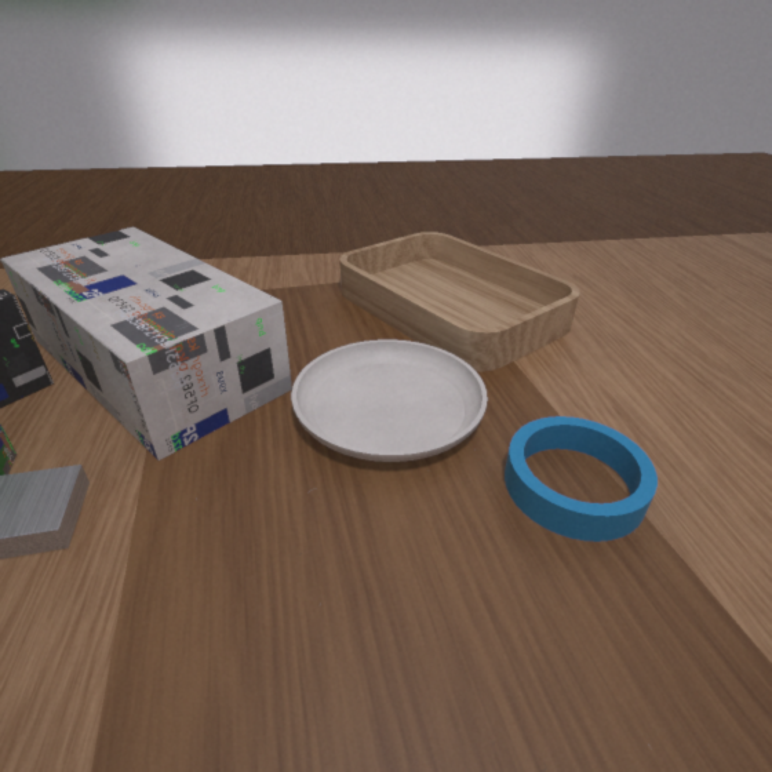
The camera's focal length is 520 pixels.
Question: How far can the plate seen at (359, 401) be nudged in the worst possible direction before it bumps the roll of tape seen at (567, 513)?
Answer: About 3cm

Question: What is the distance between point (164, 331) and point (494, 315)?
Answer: About 34cm

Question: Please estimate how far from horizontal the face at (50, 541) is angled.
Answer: About 90 degrees

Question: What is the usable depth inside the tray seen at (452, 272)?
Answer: About 3cm

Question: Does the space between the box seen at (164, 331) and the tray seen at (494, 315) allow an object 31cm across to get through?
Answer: No

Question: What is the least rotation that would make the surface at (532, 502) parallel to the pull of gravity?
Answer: About 0 degrees

